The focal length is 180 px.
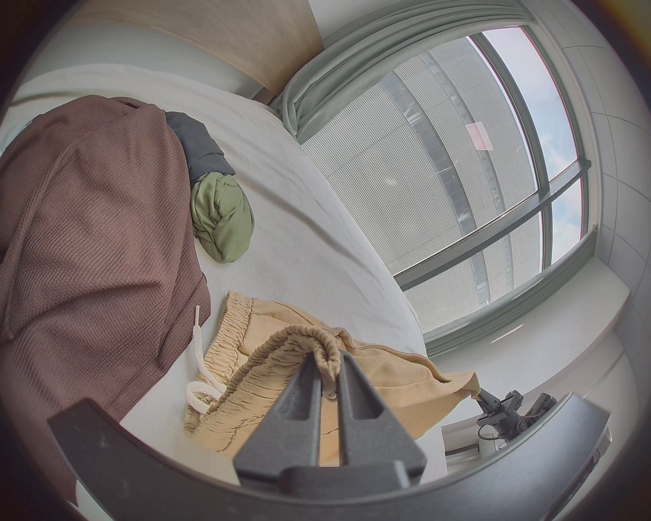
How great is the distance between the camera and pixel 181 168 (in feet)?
0.51

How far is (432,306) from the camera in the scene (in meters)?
1.45

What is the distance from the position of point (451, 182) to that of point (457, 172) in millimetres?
84

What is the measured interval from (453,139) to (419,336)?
139.2cm

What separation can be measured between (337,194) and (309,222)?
0.81m

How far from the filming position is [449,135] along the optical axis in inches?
33.66

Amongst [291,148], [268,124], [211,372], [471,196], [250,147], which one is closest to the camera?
[211,372]

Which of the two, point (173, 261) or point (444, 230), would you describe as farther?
point (444, 230)

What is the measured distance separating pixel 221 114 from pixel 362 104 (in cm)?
92.9

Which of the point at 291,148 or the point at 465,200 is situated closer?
the point at 291,148

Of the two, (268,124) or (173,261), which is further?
(268,124)

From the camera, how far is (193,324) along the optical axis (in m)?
0.14

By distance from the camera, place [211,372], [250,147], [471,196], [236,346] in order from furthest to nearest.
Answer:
1. [471,196]
2. [250,147]
3. [236,346]
4. [211,372]

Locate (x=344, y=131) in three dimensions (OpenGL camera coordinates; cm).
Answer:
(12.6, 82.9, -95.8)

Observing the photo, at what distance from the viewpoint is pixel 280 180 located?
0.45m

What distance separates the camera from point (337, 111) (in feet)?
2.71

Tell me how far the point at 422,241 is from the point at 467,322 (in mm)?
998

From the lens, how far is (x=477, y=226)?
3.702ft

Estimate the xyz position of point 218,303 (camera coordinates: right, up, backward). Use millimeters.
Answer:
(-122, -48, -181)

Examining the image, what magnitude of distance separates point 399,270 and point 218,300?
146.2 centimetres

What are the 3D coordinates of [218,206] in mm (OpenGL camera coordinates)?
(-135, 69, -197)

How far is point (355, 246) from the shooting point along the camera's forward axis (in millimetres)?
733

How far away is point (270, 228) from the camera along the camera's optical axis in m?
0.33
